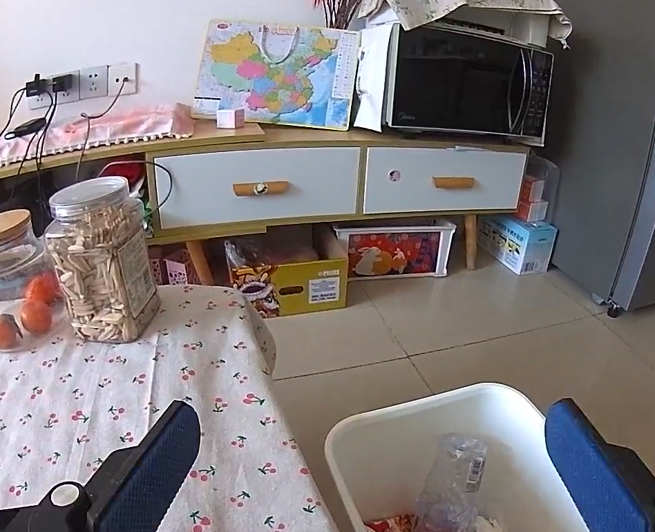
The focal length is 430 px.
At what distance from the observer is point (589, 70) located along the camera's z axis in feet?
3.186

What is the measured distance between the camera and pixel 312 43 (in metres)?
1.031

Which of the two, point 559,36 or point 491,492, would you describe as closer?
point 491,492

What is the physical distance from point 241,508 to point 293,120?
0.972 meters

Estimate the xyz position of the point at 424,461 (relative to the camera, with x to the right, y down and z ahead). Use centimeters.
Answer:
(10.7, 22.2, 44.0)

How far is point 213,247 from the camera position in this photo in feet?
3.412

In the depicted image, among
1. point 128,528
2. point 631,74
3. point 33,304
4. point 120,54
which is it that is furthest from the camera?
point 120,54

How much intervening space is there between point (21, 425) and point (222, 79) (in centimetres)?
97.2

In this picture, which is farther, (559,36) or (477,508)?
(559,36)

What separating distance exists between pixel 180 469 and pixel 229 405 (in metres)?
0.261

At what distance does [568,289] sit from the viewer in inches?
45.62

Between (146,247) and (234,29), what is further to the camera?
(234,29)

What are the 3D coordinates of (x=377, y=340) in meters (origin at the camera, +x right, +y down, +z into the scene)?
(0.111, 0.167, 0.940)

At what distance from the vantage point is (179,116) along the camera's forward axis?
93.8 cm

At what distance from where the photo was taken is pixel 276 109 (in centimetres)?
105.3

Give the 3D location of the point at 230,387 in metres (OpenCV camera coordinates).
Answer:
(-0.087, 0.106, 0.360)

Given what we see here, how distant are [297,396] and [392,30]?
2.600ft

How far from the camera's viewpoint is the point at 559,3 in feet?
3.335

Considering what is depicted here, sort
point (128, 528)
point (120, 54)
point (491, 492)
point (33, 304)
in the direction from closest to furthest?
point (128, 528) → point (33, 304) → point (491, 492) → point (120, 54)

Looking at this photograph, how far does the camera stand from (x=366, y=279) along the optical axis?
1.182 metres

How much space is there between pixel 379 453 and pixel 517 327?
71.5cm

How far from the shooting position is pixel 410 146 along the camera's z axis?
3.268 feet

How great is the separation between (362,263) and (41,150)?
87.7cm
